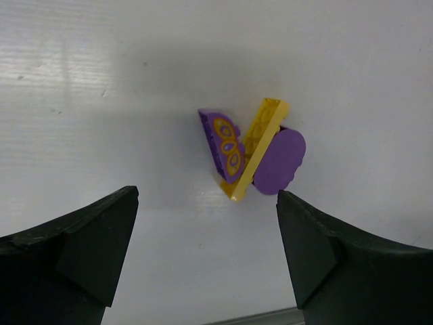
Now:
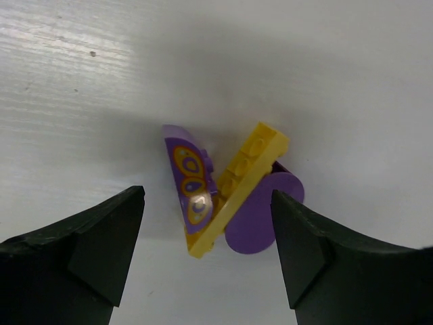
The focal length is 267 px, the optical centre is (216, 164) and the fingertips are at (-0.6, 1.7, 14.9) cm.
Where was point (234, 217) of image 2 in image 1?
[258, 169]
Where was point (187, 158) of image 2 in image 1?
[222, 126]
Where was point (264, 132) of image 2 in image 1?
[270, 104]
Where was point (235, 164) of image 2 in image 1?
[252, 130]
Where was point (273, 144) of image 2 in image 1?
[278, 111]
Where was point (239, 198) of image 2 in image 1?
[259, 154]
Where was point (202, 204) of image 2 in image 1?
[236, 159]
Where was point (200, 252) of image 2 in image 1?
[238, 198]
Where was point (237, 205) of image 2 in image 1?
[258, 160]
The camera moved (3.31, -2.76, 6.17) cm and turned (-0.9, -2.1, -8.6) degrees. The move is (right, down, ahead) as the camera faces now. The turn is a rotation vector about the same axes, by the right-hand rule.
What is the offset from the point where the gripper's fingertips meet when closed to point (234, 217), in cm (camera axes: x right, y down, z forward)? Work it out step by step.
Same point in image 1: (258, 169)
Lens distortion: small
Corrected for the turn = (258, 169) rotated by (0.9, 2.1, 8.6) degrees = (267, 172)
Parallax in y = 172 − 217 = -45 px
Pixels from centre = 172 − 164 = 8 px
Depth = (focal length × move down − pixels from centre × move ahead) / parallax = (267 × (-2.76) − 8 × 6.17) / (-45) = (-736.92 − 49.36) / (-45) = -786.28 / (-45) = 17.5 cm
Right of the camera = (x − centre x) × depth / focal length = (234 − 216) × 17.5 / 267 = 1.2 cm
Down from the camera = (y − centre y) × depth / focal length = (217 − 164) × 17.5 / 267 = 3.5 cm
Offset = (right, down, depth) − fingertips = (1.2, 3.5, 17.5) − (-0.6, 1.7, 14.9) = (1.8, 1.8, 2.6) cm
Between the fingers? no
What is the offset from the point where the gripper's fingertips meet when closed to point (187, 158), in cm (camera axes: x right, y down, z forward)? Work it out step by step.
Same point in image 1: (222, 126)
Lens distortion: small
Corrected for the turn = (222, 126) rotated by (0.9, 2.1, 8.6) degrees = (238, 124)
Parallax in x = 238 − 187 = 51 px
Pixels from centre = 238 − 216 = 22 px
Depth = (focal length × move right − pixels from centre × move ahead) / parallax = (267 × 3.31 − 22 × 6.17) / 51 = (883.77 − 135.74) / 51 = 748.03 / 51 = 14.7 cm
Right of the camera = (x − centre x) × depth / focal length = (187 − 216) × 14.7 / 267 = -1.6 cm
Down from the camera = (y − centre y) × depth / focal length = (158 − 164) × 14.7 / 267 = -0.3 cm
Offset = (right, down, depth) − fingertips = (-1.6, -0.3, 14.7) − (-0.6, 1.7, 14.9) = (-1.0, -2.0, -0.2) cm
Between the fingers? maybe
